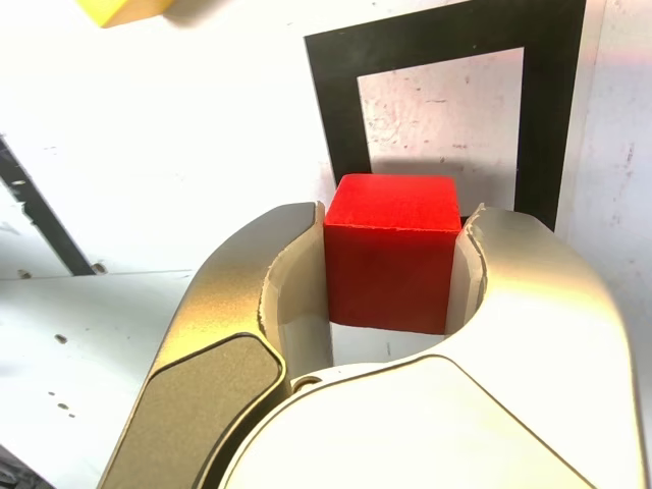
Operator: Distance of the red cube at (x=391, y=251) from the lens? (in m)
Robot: 0.111 m
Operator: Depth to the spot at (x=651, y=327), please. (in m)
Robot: 0.205 m
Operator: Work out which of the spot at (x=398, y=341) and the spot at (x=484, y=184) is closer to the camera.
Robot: the spot at (x=484, y=184)
